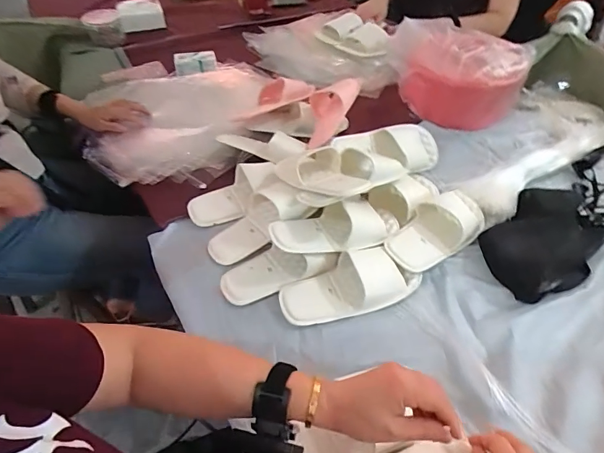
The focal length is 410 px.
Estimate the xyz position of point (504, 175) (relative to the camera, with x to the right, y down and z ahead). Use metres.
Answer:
(0.396, -0.100, 0.806)

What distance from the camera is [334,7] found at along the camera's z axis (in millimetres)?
1486

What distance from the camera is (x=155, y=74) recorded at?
1.142m

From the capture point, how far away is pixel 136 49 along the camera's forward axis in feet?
3.953

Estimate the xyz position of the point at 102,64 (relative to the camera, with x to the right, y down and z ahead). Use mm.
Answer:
(-576, -469, 1189)

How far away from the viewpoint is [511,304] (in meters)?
0.633

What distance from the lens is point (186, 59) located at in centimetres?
112.8

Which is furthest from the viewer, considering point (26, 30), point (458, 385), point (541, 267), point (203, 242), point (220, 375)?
point (26, 30)

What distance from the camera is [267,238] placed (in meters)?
0.711

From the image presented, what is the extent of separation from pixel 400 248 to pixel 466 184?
26.7cm

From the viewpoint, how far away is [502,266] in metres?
0.648

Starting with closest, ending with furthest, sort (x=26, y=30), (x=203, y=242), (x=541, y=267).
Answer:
(x=541, y=267) → (x=203, y=242) → (x=26, y=30)

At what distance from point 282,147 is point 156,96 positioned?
1.266ft

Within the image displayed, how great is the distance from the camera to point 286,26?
130.2 cm

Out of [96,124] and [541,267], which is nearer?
[541,267]

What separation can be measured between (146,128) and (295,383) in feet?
2.443

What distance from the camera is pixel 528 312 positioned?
0.621 m

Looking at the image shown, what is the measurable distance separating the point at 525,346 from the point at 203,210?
22.74 inches

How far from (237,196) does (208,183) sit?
8.8cm

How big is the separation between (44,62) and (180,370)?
1.126 metres

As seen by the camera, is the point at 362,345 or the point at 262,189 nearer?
the point at 362,345

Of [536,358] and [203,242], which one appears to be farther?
[203,242]

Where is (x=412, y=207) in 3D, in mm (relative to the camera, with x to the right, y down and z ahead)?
(197, -34, 734)
